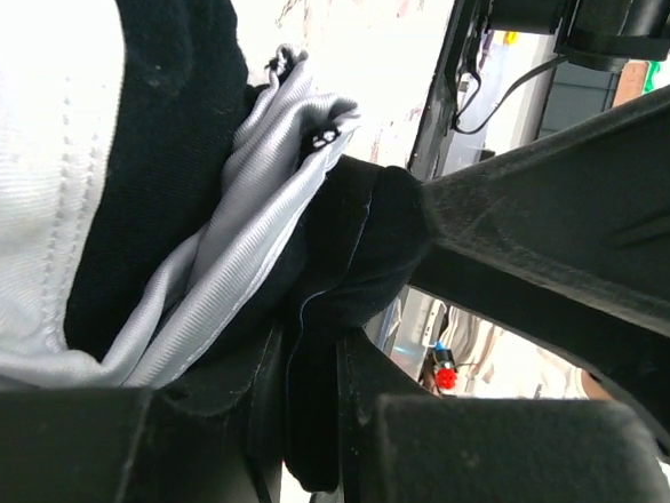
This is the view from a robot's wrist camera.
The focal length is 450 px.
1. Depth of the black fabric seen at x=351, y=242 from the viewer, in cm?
10.8 cm
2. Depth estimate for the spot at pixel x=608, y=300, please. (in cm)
8.2 cm
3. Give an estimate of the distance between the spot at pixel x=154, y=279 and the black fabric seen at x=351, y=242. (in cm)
4.6 cm
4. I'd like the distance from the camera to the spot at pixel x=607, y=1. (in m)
0.320 m
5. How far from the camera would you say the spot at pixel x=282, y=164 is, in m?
0.088 m
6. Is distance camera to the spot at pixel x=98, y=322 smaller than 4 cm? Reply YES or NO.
NO
